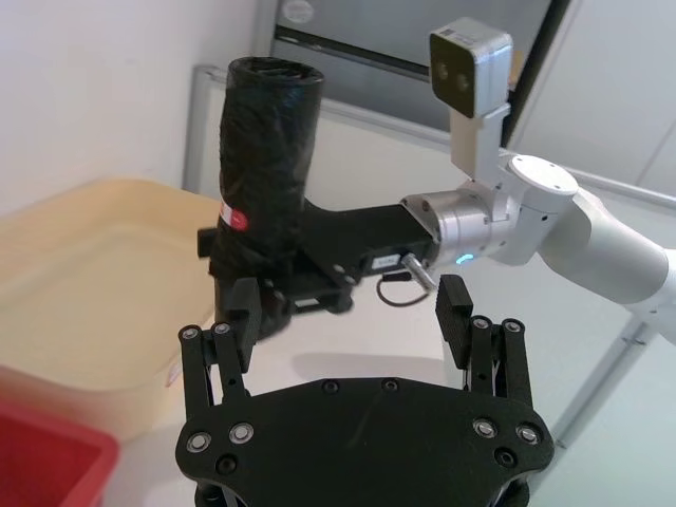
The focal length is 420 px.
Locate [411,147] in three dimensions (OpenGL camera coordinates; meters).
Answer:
(0.126, 0.181, -0.702)

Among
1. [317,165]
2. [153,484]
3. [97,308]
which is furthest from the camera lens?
[317,165]

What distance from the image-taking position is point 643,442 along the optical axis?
3.200 feet

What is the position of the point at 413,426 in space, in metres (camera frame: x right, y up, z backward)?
(0.020, -0.045, -0.109)

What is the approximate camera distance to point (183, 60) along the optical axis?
66.5cm

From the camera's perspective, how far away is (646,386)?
91.0cm

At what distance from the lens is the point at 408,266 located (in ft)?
0.907

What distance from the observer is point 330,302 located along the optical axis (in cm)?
24.0

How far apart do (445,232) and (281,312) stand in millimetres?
125

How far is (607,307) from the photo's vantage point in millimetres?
835

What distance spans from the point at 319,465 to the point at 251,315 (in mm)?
75

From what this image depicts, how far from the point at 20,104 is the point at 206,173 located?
14.81 inches

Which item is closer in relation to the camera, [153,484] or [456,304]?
[456,304]

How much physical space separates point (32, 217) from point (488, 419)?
21.54 inches

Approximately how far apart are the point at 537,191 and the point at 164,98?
0.581 metres

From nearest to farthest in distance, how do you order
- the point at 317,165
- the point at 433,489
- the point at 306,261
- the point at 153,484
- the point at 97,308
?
the point at 433,489, the point at 306,261, the point at 153,484, the point at 97,308, the point at 317,165

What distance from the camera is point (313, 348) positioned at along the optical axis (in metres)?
0.552

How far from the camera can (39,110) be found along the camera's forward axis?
44.3 centimetres

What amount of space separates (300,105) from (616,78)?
0.866 m

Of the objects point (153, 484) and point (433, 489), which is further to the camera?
point (153, 484)

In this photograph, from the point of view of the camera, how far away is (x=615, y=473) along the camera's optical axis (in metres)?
1.028

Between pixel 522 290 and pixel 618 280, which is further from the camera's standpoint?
pixel 522 290

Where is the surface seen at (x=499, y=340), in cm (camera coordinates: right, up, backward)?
(5.9, -3.1, -15.1)
